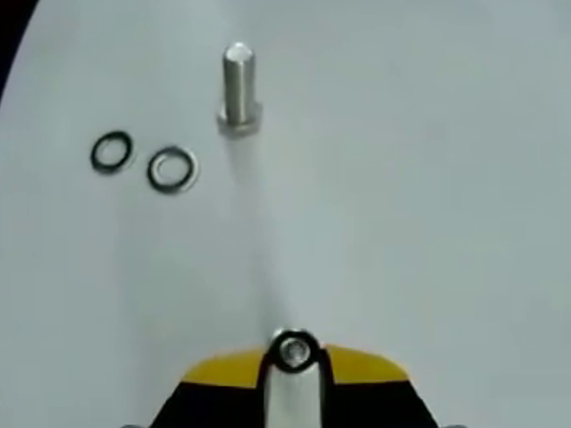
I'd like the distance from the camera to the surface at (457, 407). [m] about 0.178 m
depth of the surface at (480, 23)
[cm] about 33.5 cm
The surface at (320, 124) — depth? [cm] about 24.5 cm
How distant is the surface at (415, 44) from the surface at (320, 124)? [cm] about 15.7 cm
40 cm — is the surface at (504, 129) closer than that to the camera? yes
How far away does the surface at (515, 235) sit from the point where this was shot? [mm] about 227 mm
